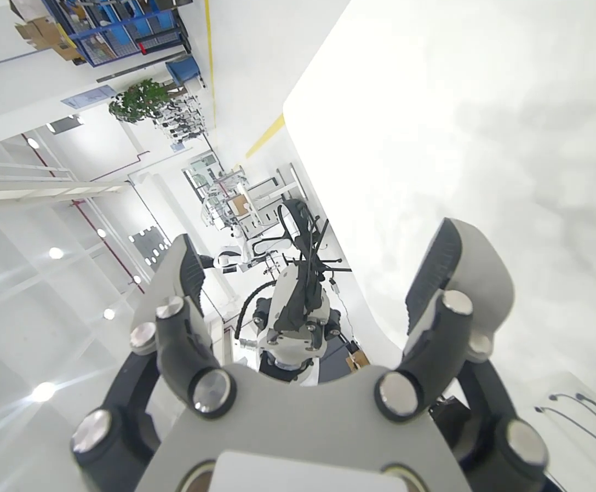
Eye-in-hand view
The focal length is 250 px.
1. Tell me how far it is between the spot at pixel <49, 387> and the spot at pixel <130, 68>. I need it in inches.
199.3in
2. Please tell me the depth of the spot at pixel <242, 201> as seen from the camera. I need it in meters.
2.987m
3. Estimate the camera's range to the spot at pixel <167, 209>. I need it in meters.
6.609m
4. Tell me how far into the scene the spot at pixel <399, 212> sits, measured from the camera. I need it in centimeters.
29.4cm
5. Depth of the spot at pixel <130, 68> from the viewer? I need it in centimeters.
400.6cm
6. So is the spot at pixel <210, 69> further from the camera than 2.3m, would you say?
Yes
